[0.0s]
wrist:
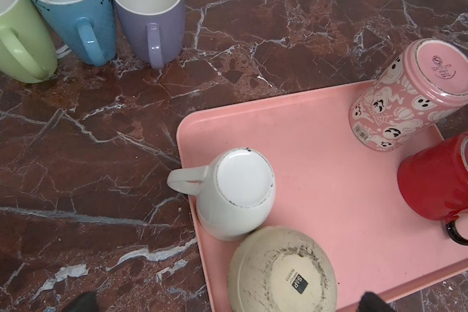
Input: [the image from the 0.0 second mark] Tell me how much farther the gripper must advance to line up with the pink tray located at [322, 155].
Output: 261 millimeters
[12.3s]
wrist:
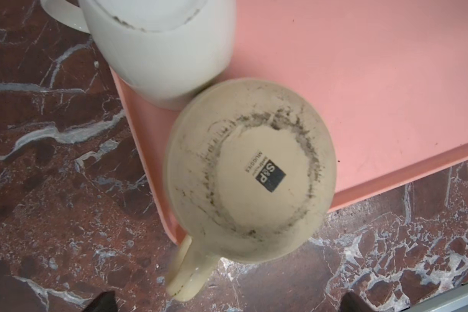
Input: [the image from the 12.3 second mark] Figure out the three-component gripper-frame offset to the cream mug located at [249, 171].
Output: right: 8 millimeters / up: 32 millimeters / forward: 40 millimeters
